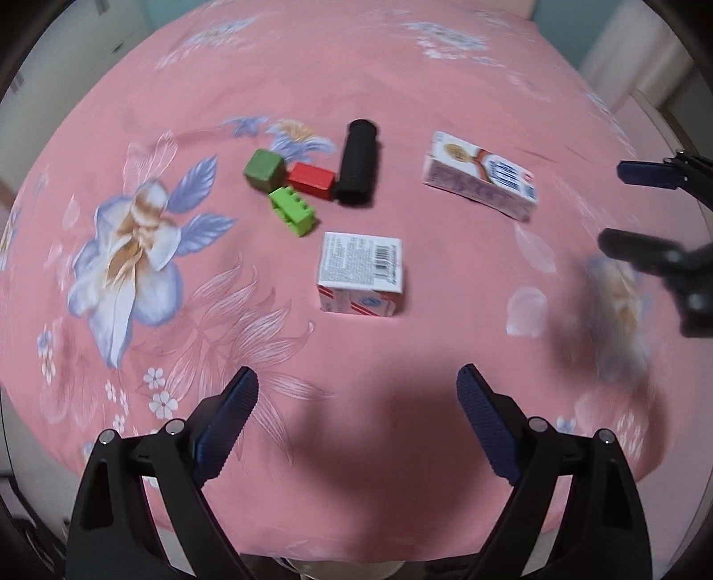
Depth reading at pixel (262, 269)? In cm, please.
21.3
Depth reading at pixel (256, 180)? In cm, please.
21.7
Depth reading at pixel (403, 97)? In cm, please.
29.2
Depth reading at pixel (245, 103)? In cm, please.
26.5
